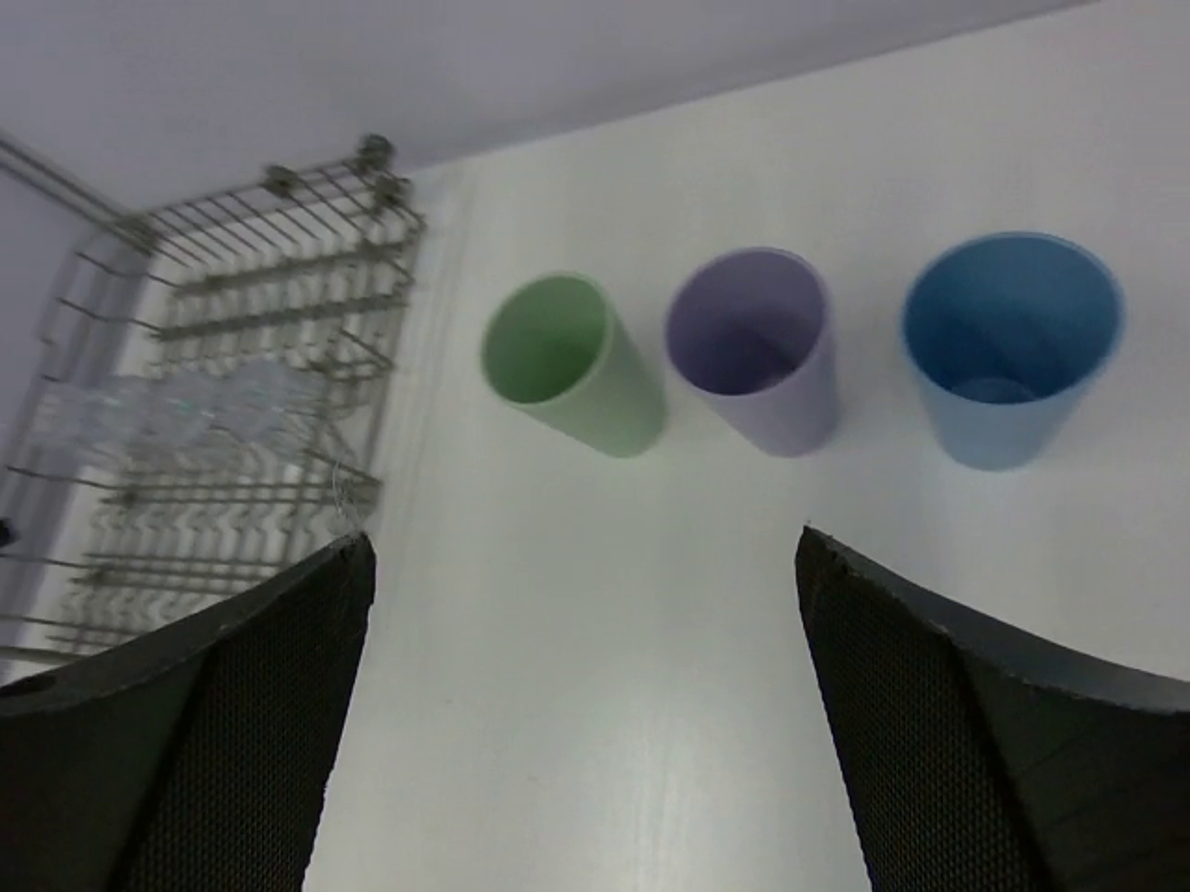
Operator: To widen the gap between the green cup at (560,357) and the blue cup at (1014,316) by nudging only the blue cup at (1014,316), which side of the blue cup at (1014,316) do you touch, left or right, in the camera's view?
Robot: Left.
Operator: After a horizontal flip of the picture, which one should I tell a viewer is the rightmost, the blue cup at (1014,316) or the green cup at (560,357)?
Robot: The green cup.
